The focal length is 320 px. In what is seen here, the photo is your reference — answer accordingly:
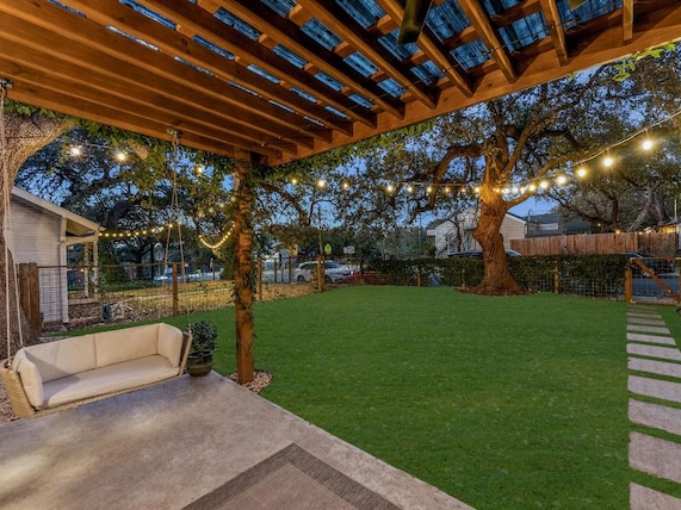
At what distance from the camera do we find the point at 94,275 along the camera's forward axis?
10883 mm

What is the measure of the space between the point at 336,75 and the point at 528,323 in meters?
5.81

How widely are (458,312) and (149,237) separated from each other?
18.2 metres

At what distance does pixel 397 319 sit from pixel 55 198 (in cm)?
1820

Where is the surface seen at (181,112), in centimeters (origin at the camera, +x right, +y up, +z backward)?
(-130, 117, -273)

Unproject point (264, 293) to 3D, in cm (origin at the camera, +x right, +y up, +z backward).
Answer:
(-275, -141, -1195)

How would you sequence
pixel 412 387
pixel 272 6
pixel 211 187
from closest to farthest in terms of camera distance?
1. pixel 272 6
2. pixel 412 387
3. pixel 211 187

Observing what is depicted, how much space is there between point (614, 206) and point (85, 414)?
18.7 meters

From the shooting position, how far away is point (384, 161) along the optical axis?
422 inches

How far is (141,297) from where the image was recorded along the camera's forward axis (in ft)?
37.6

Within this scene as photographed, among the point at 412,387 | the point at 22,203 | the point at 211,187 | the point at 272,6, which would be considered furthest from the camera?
the point at 22,203

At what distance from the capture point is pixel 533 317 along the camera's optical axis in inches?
255

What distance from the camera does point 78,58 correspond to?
2.03m

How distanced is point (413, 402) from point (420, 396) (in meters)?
0.16

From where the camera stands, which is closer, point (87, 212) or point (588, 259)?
point (588, 259)

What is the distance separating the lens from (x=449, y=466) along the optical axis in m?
2.13

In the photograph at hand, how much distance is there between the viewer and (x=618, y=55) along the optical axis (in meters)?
1.87

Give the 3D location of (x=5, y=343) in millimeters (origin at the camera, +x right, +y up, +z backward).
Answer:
(-4794, -1276, -4902)

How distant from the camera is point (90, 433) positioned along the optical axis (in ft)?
9.35

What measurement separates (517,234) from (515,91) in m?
25.3

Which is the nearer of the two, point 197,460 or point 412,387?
point 197,460

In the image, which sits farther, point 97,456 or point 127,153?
point 127,153

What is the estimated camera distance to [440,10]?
72.3 inches
